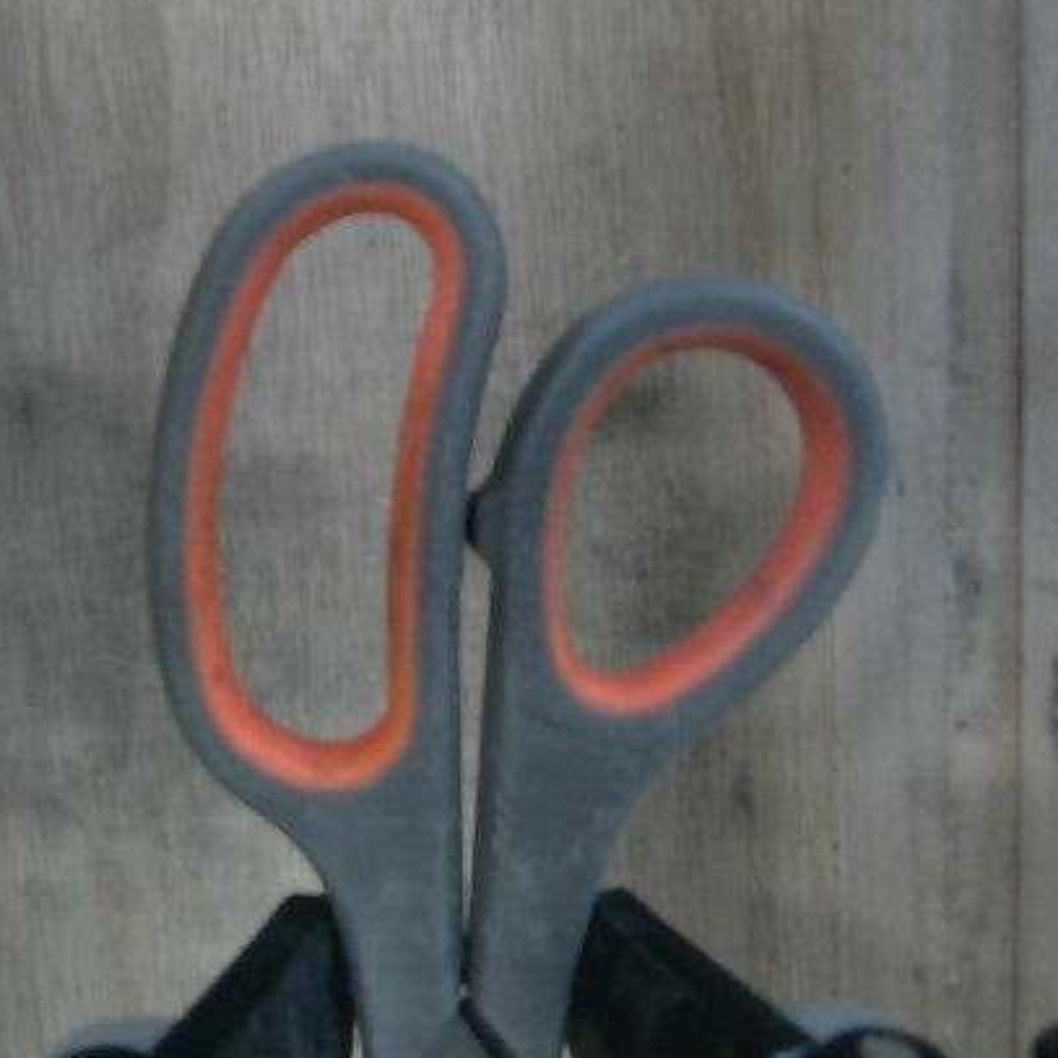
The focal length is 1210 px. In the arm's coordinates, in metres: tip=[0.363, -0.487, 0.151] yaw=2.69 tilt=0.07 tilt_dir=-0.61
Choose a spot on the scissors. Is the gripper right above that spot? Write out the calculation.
Scissors: at (458, 1009)
Spot straight below the gripper: (453, 940)
Error right in the picture ≈ 0.001 m
Error up in the picture ≈ 0.004 m
Picture right, in the arm's axes = (cos(yaw), sin(yaw)) = (cos(2.69), sin(2.69)) = (-0.900, 0.436)
Picture up, in the arm's axes = (-sin(yaw), cos(yaw)) = (-0.436, -0.900)
Move = error right · picture right + error up · picture up = 0.001 · (-0.900, 0.436) + 0.004 · (-0.436, -0.900) = (-0.003, -0.003) m
New position = tip + move = (0.363, -0.487) + (-0.003, -0.003) = (0.360, -0.490) m
Length of the move = √((-0.003)² + (-0.003)²) = 0.004 m
Lined up (within 0.02 m)? 0.004 < 0.02, so yes
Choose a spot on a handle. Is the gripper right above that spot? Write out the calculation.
Handle: at (367, 801)
Spot straight below the gripper: (453, 940)
Error right in the picture ≈ -0.009 m
Error up in the picture ≈ 0.029 m
Picture right, in the arm's axes = (cos(yaw), sin(yaw)) = (cos(2.69), sin(2.69)) = (-0.900, 0.436)
Picture up, in the arm's axes = (-sin(yaw), cos(yaw)) = (-0.436, -0.900)
Move = error right · picture right + error up · picture up = -0.009 · (-0.900, 0.436) + 0.029 · (-0.436, -0.900) = (-0.005, -0.030) m
New position = tip + move = (0.363, -0.487) + (-0.005, -0.030) = (0.358, -0.517) m
Length of the move = √((-0.005)² + (-0.030)²) = 0.030 m
Lined up (within 0.02 m)? 0.030 ≥ 0.02, so no
